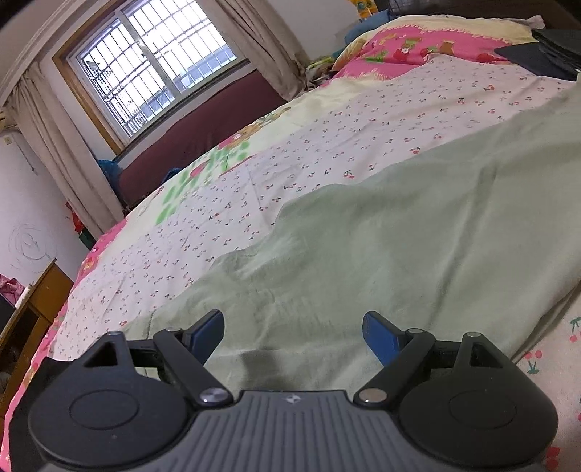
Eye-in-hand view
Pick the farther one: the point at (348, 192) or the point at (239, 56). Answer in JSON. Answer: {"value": "point at (239, 56)"}
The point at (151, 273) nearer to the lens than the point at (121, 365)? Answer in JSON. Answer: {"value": false}
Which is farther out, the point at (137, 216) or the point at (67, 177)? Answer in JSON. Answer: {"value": "point at (67, 177)"}
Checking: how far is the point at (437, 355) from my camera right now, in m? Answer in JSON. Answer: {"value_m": 0.082}
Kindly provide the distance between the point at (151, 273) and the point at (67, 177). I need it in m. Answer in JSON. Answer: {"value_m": 2.314}
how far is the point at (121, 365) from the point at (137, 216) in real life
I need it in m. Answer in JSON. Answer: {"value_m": 1.020}
